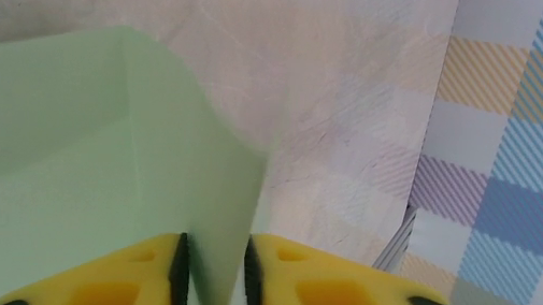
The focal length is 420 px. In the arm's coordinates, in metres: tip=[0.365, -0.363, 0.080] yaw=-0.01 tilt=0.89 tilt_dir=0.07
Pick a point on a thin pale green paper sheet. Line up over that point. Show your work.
Thin pale green paper sheet: pixel (32, 157)
Going straight down, the gripper lands at: (215, 254)
Offset right in the picture: about -0.009 m
Offset up in the picture: about 0.008 m
Picture right, in the arm's axes = (cos(yaw), sin(yaw)) = (cos(-0.01), sin(-0.01)) = (1.000, -0.010)
Picture up, in the arm's axes = (-sin(yaw), cos(yaw)) = (0.010, 1.000)
Move = offset right * picture right + offset up * picture up = -0.009 * (1.000, -0.010) + 0.008 * (0.010, 1.000) = (-0.009, 0.008) m
Goal = tip + move = (0.365, -0.363) + (-0.009, 0.008) = (0.356, -0.355) m
Length of the move = sqrt((-0.009)^2 + 0.008^2) = 0.012 m
Lined up already (within 0.02 m)? 0.012 < 0.02, so yes
